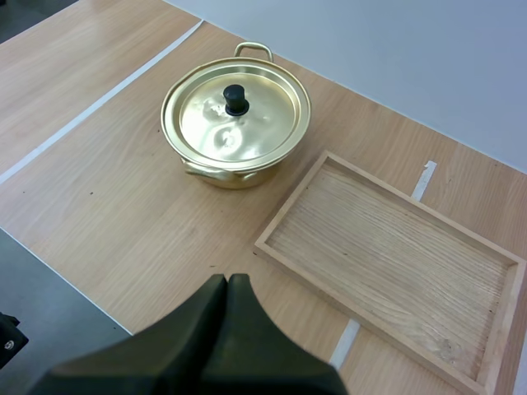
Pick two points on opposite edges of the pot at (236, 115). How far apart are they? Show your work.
True span: about 16.7 cm
Edges: (179, 154), (301, 83)
Apparent span = sqrt((301 - 179)^2 + (154 - 83)^2) = 141 px
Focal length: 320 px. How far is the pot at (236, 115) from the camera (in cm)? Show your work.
Depth = focal length * true span / apparent span = 320 * 16.7 / 141 = 37.9 cm
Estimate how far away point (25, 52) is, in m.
0.51
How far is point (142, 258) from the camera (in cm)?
35.6
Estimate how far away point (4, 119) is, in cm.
43.8
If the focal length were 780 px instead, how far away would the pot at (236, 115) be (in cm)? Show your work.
Depth = focal length * true span / apparent span = 780 * 16.7 / 141 = 92.4 cm
